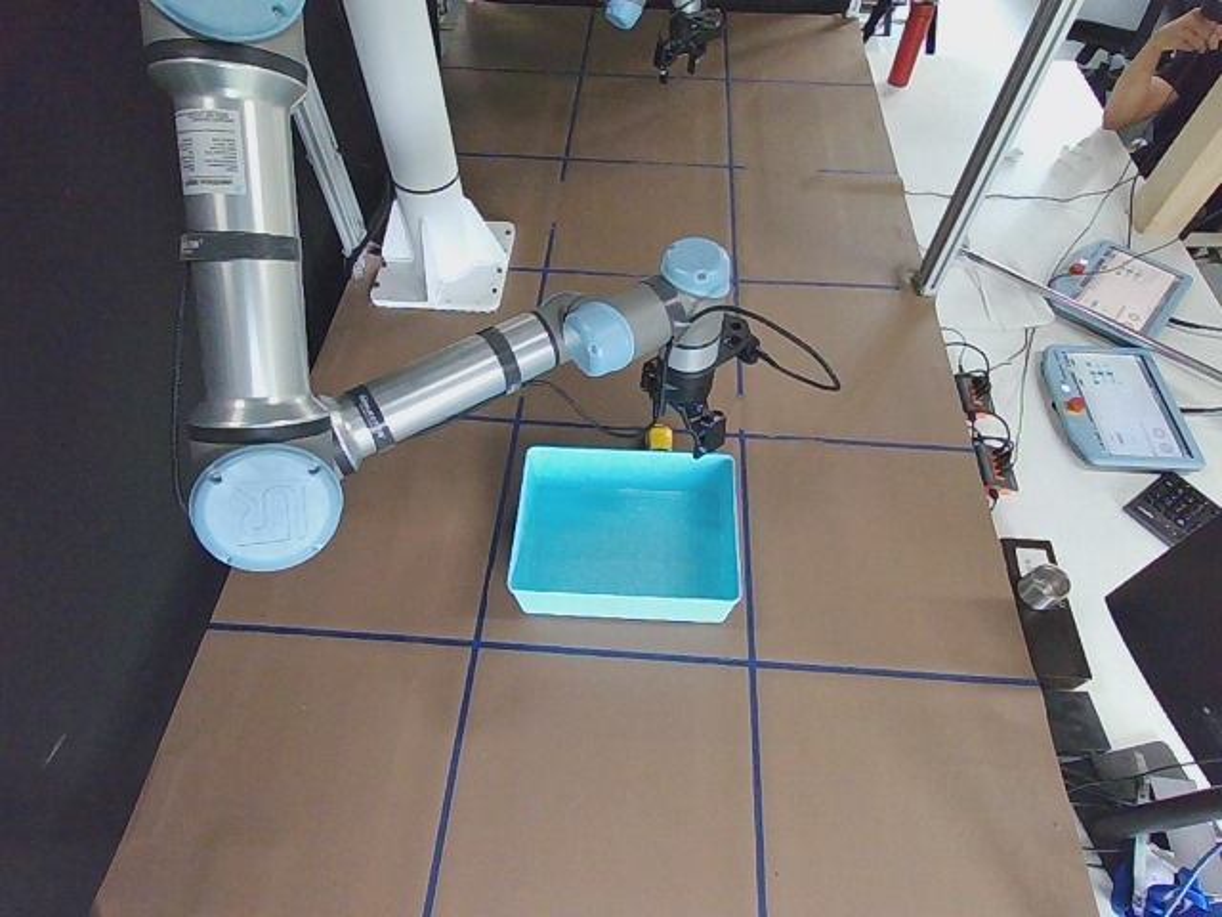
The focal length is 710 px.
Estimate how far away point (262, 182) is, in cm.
56.5
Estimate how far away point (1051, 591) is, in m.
1.085
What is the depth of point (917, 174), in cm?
185.1
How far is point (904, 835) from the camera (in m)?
0.883
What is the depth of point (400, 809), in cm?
90.2
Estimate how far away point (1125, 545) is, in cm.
122.9
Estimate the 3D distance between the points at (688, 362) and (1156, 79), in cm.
190.7
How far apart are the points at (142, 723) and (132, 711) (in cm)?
2.8
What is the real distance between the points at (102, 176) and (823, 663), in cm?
113.0
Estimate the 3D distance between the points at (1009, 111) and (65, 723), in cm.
161.4
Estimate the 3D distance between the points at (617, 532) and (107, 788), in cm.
81.0
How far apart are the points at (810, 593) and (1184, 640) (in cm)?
45.5
